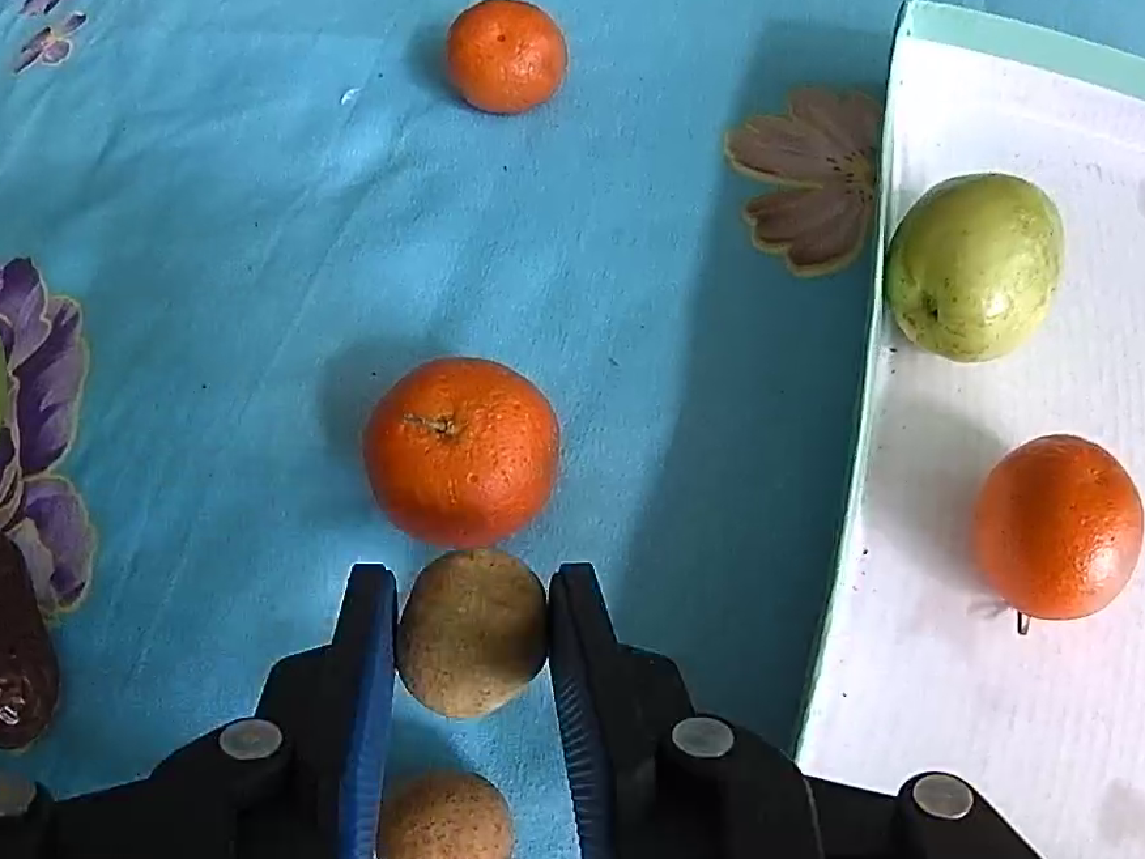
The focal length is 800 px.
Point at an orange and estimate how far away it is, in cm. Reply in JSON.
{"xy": [463, 449], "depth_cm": 14.6}
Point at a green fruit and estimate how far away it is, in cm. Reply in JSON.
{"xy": [978, 247], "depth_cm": 13.0}
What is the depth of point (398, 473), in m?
0.15
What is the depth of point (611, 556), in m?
0.16
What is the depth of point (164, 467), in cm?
18.9
